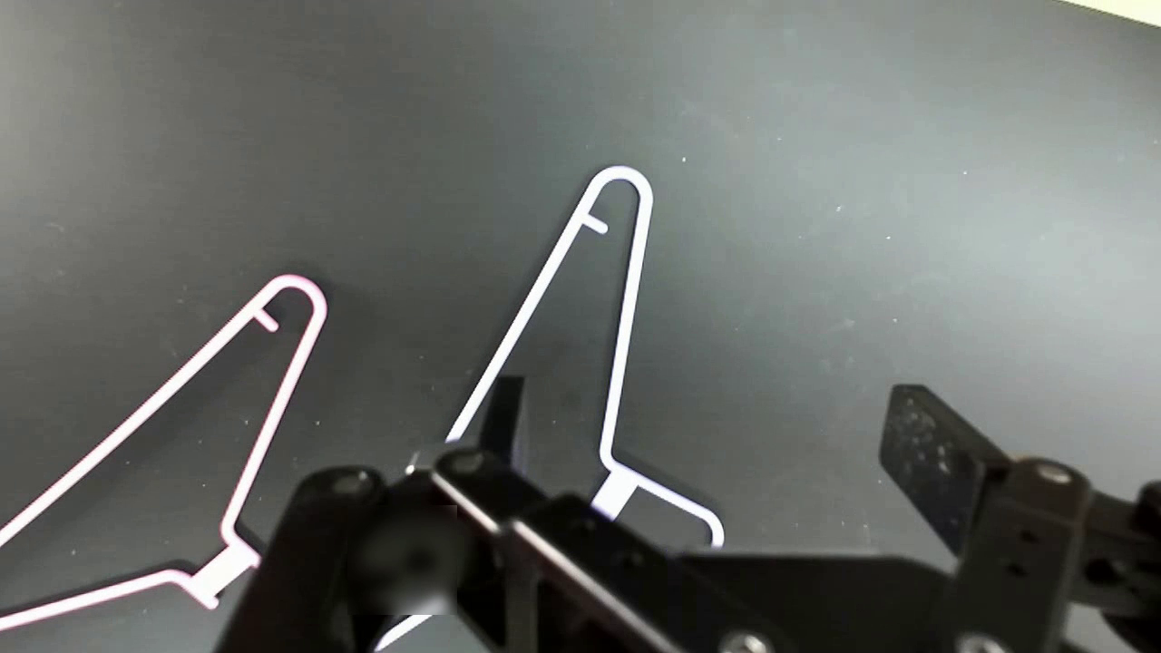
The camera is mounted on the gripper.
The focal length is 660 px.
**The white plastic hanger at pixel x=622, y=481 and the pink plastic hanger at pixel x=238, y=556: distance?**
0.267 m

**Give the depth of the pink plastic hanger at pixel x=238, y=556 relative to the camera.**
0.453 m

